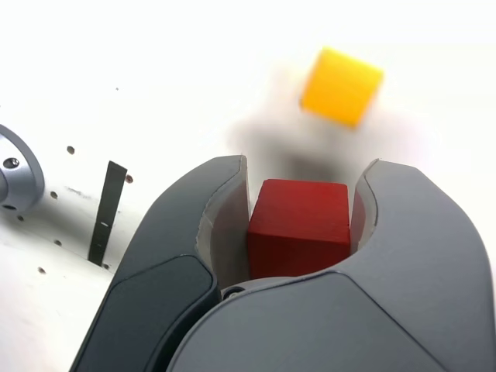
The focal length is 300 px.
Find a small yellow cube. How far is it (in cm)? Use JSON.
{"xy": [342, 87], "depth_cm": 19.1}
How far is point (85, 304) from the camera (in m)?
0.411
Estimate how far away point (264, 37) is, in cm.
21.9
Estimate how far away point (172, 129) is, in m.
0.266
